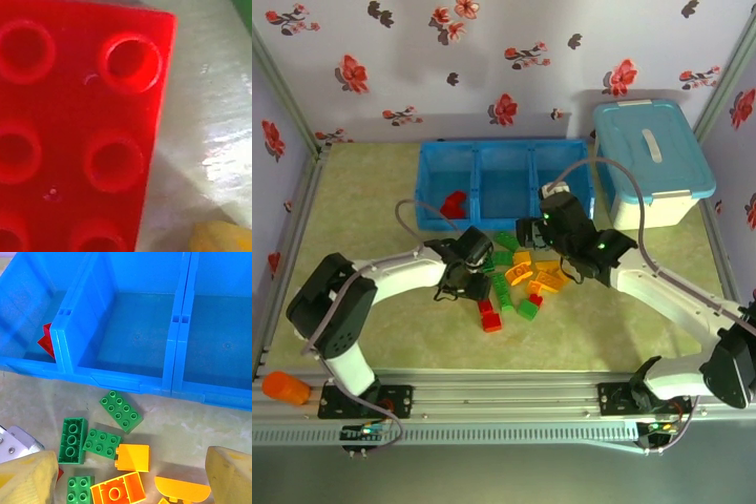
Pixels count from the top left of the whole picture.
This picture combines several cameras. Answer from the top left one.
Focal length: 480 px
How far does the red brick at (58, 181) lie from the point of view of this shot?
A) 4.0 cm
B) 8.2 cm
B
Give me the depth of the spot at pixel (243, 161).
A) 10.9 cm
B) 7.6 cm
A
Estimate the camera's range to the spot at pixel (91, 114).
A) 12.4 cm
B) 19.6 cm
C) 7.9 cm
C
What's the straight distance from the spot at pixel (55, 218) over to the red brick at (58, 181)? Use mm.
7 mm.
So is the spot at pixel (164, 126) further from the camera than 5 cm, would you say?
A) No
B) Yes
B
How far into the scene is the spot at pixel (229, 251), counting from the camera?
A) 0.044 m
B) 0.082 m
B
